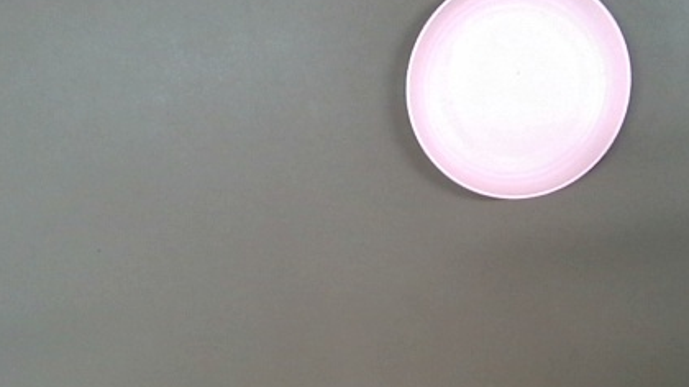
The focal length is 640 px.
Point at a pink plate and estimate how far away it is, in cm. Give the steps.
Pixel: (517, 76)
Edge pixels: (407, 84), (630, 84)
Span in the image = 630 − 407 = 223 px
Actual span ≈ 19.8 cm
Depth = focal length × actual span ÷ span in the image = 640 × 19.8 ÷ 223 = 56.8 cm
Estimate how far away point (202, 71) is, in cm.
60.0
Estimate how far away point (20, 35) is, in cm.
59.9
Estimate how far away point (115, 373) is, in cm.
68.0
